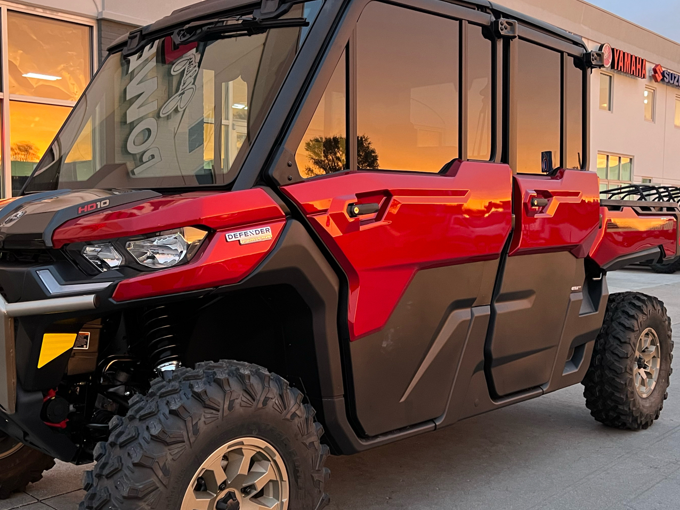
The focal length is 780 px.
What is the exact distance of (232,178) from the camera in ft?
9.37

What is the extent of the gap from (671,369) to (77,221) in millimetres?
4575

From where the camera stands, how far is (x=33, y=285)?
2.58m

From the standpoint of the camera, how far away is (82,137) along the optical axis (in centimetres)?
367

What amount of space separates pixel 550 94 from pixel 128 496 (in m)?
3.14

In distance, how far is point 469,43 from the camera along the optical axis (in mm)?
3791

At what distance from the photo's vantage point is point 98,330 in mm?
2957

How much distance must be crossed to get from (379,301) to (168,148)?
1066 millimetres

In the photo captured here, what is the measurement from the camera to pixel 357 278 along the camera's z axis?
314 centimetres

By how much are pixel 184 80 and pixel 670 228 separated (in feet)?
12.3

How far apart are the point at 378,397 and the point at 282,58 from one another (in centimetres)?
144

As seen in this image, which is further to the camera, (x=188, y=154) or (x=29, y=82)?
(x=29, y=82)

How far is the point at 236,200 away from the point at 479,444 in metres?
2.87

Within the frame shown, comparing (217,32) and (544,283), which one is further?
(544,283)

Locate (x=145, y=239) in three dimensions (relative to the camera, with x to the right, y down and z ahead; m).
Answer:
(-0.65, -0.05, 2.60)

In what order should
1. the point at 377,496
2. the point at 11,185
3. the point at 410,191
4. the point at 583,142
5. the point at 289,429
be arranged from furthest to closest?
the point at 11,185, the point at 583,142, the point at 377,496, the point at 410,191, the point at 289,429

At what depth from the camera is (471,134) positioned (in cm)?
377

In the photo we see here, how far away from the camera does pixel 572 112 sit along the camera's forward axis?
458cm

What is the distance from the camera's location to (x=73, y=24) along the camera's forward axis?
33.4ft

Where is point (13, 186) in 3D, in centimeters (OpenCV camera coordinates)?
(-415, -87, 982)

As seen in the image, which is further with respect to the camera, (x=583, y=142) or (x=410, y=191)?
(x=583, y=142)

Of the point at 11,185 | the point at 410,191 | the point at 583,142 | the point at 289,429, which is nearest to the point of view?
the point at 289,429

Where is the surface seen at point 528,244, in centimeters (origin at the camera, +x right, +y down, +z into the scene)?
(95, -5, 401)
